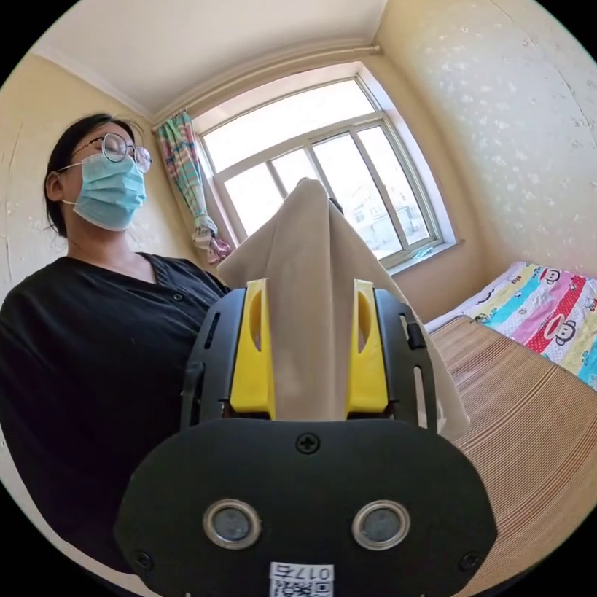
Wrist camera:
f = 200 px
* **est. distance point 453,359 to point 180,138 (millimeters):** 2820
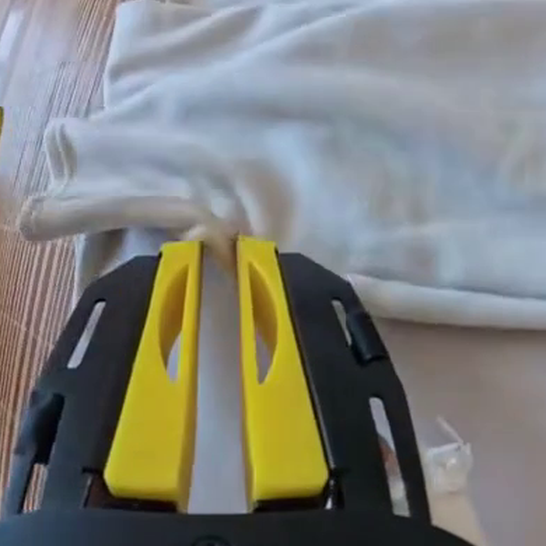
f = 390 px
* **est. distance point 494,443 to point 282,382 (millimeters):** 95
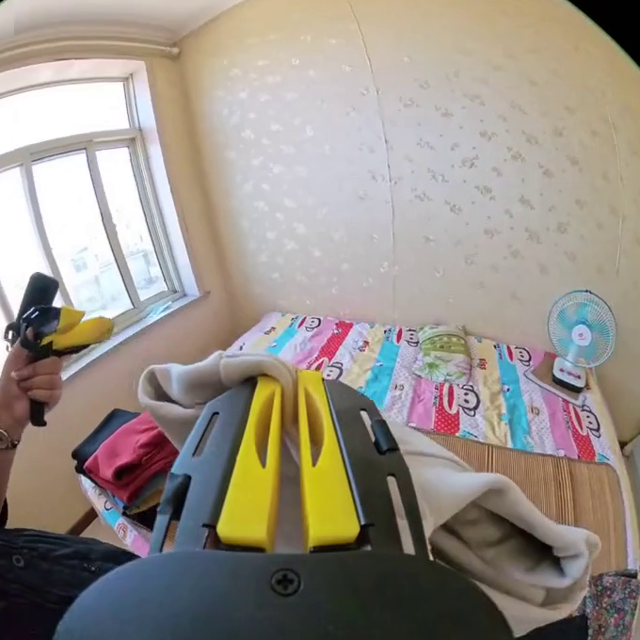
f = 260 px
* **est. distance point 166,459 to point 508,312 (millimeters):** 1921
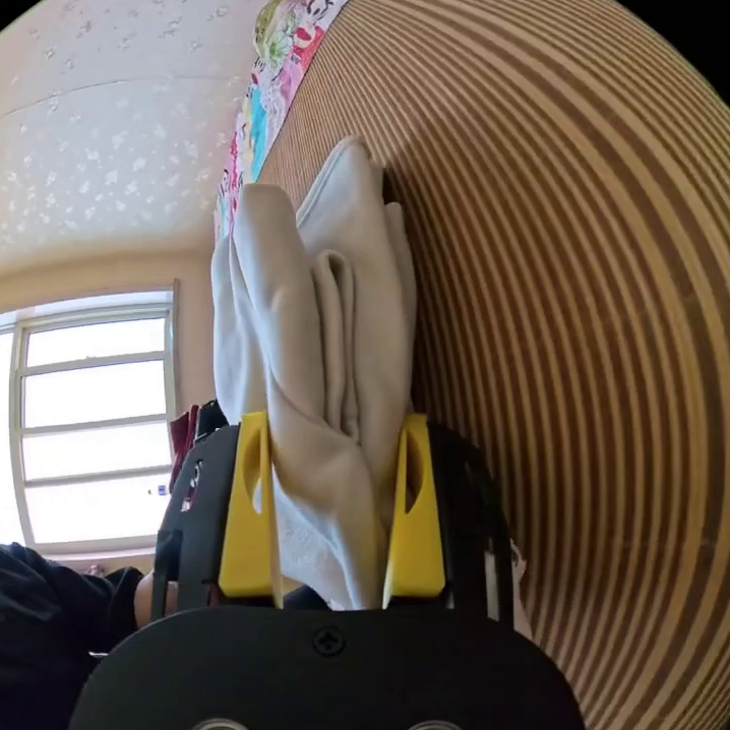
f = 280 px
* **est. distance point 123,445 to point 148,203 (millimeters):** 1734
